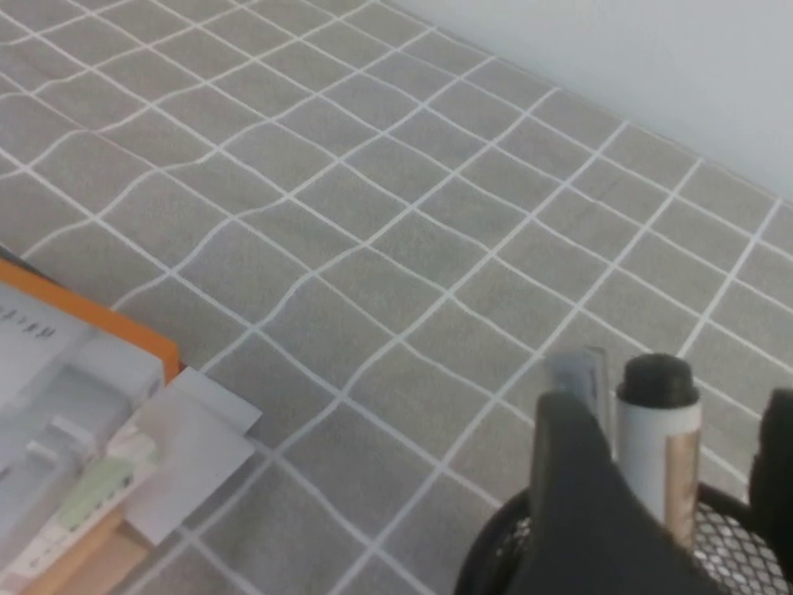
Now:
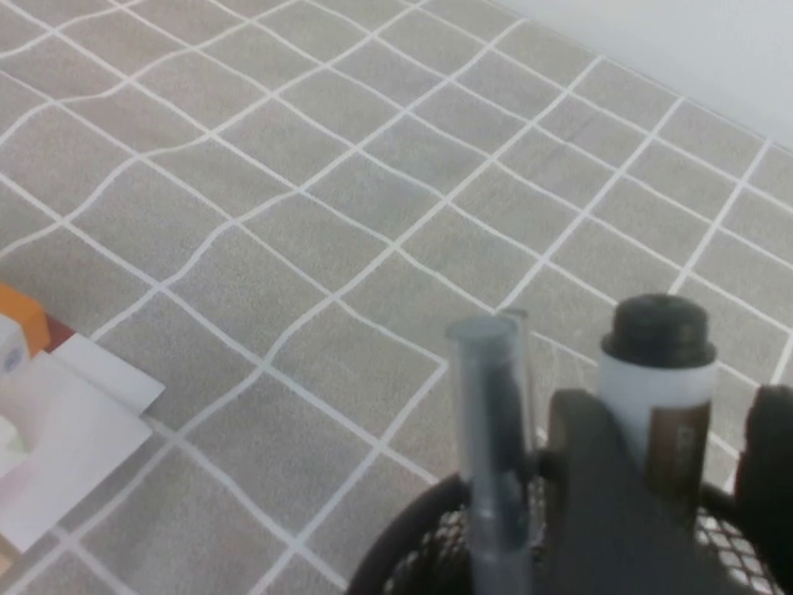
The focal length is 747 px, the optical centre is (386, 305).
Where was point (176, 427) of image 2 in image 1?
[273, 446]
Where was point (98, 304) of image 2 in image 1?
[204, 343]
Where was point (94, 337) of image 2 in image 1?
[203, 370]
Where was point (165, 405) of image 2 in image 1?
[263, 428]
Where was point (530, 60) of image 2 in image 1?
[564, 126]
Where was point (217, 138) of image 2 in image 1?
[294, 199]
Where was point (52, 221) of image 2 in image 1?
[162, 272]
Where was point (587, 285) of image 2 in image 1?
[617, 330]
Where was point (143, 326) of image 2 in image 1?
[241, 362]
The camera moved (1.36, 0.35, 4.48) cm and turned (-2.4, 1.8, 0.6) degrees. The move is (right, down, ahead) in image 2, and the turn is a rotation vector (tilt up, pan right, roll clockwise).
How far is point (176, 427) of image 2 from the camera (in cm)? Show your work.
Same point in image 1: (273, 446)
Lens distortion: small
Corrected for the turn = (273, 446) rotated by (2.4, -1.8, -0.6) degrees = (251, 416)
Parallax in x = 251 - 176 = 75 px
Pixels from centre = 251 - 386 = -135 px
Depth = (focal length * move right - pixels from centre * move ahead) / parallax = (747 * 1.36 - (-135) * 4.48) / 75 = (1015.92 - (-604.8)) / 75 = 1620.72 / 75 = 21.6 cm
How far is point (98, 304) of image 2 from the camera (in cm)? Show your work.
Same point in image 1: (204, 343)
Lens distortion: small
Corrected for the turn = (204, 343) rotated by (2.4, -1.8, -0.6) degrees = (179, 314)
Parallax in x = 179 - 98 = 81 px
Pixels from centre = 179 - 386 = -207 px
Depth = (focal length * move right - pixels from centre * move ahead) / parallax = (747 * 1.36 - (-207) * 4.48) / 81 = (1015.92 - (-927.36)) / 81 = 1943.28 / 81 = 24.0 cm
